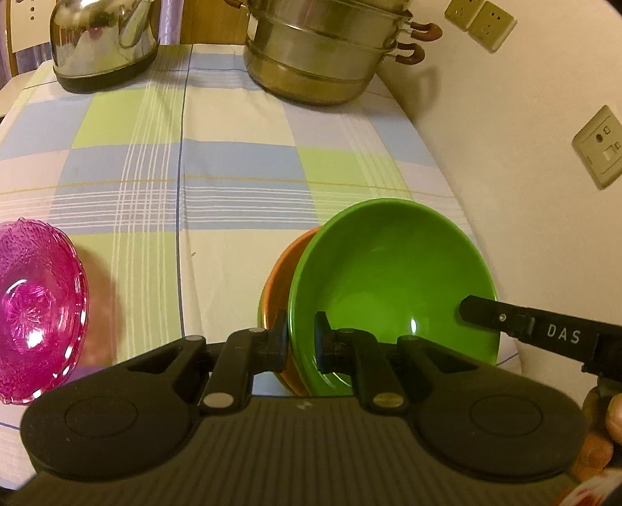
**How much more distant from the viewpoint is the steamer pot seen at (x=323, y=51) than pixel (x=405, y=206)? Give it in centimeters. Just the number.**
19.5

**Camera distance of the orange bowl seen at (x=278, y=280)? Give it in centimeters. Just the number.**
20.3

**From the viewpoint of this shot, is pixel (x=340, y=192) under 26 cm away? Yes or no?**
no

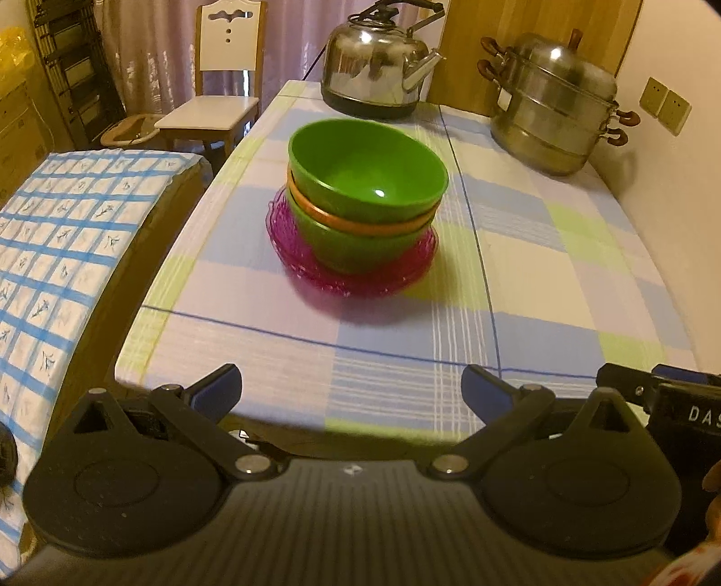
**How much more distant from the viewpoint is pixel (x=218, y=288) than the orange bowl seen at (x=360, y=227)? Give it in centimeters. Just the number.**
6.4

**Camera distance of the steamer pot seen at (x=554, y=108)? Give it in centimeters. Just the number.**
51.3

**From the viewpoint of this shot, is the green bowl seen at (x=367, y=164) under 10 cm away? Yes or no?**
no

